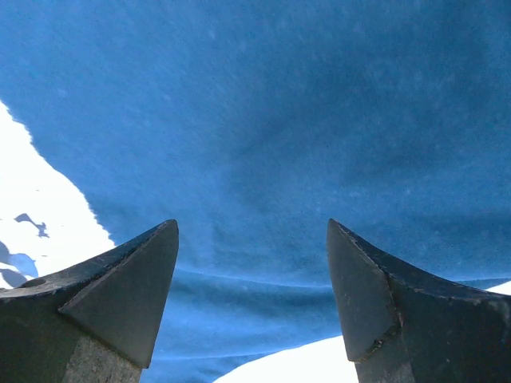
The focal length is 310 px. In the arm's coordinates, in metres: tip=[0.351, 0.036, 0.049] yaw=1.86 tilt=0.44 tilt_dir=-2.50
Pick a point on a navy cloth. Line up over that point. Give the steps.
Navy cloth: pixel (249, 121)
Going straight down, the gripper lands at: (263, 194)
Offset right in the image ≈ -0.007 m
Offset up in the image ≈ 0.042 m
Image right, in the arm's axes = (cos(yaw), sin(yaw)) = (cos(1.86), sin(1.86)) = (-0.285, 0.958)
Image up, in the arm's axes = (-sin(yaw), cos(yaw)) = (-0.958, -0.285)
Move = offset right * image right + offset up * image up = -0.007 * (-0.285, 0.958) + 0.042 * (-0.958, -0.285) = (-0.038, -0.019) m
Goal = tip + move = (0.351, 0.036) + (-0.038, -0.019) = (0.313, 0.017) m
Distance to move = sqrt((-0.038)^2 + (-0.019)^2) = 0.042 m
Already lined up (within 0.02 m)? 0.042 >= 0.02, so no
